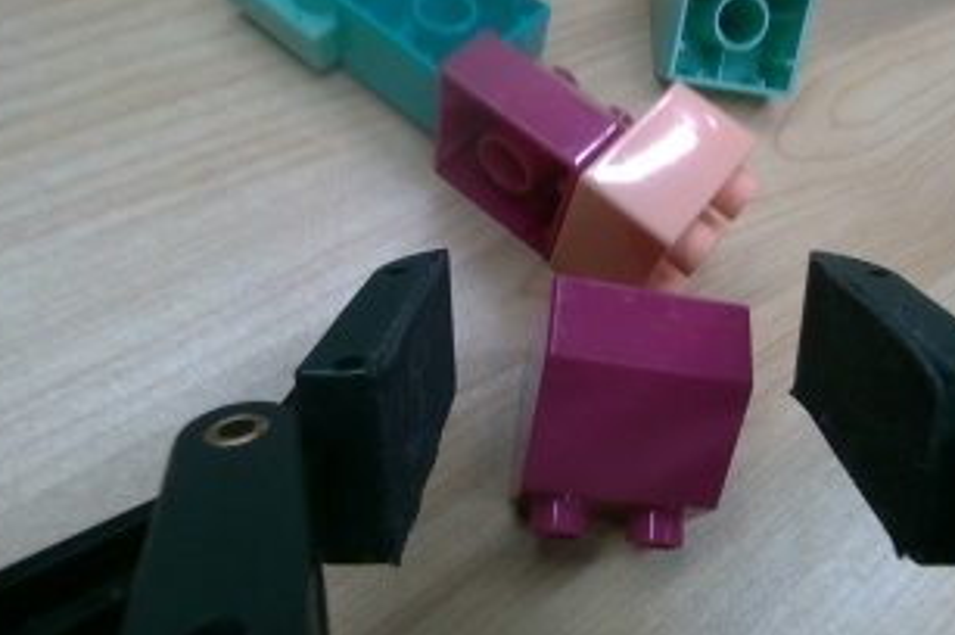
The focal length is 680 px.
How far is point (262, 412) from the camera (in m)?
0.069
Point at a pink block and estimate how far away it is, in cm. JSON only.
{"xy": [651, 194], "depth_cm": 11.4}
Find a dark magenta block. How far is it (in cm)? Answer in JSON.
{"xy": [636, 406], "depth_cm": 10.1}
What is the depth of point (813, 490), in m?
0.128
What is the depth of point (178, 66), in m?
0.145
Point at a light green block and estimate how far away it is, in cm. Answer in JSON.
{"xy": [735, 20], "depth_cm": 16.4}
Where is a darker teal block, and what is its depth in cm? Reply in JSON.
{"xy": [440, 20], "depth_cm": 14.3}
